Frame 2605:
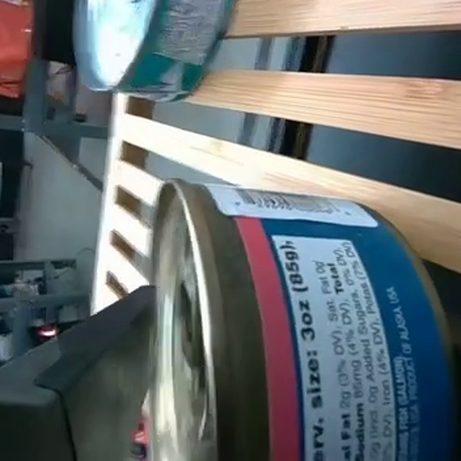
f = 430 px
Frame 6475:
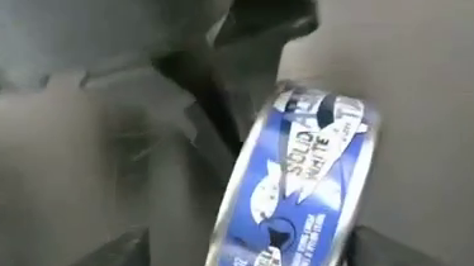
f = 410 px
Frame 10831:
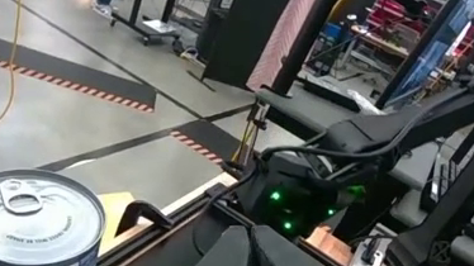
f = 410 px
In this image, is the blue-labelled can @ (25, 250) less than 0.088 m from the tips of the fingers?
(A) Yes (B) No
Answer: B
